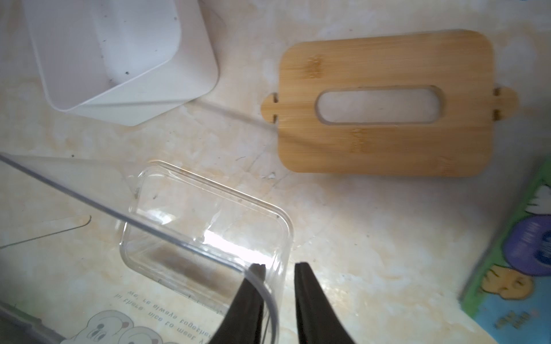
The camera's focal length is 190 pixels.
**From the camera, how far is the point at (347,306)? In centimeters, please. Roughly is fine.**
17 cm

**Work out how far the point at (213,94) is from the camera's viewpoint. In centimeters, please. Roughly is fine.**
20 cm

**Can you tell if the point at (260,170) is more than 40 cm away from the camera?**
no

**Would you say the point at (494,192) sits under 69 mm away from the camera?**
no

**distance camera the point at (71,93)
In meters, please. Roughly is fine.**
0.16 m

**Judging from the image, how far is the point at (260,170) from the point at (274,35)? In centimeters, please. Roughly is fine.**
12 cm

